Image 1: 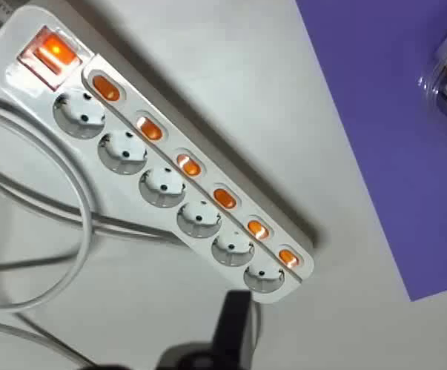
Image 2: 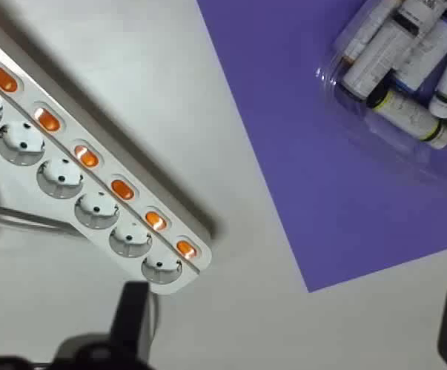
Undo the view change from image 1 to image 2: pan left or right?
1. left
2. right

1

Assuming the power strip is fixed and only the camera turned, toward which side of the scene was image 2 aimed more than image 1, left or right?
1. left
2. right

2

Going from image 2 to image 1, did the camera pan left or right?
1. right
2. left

2

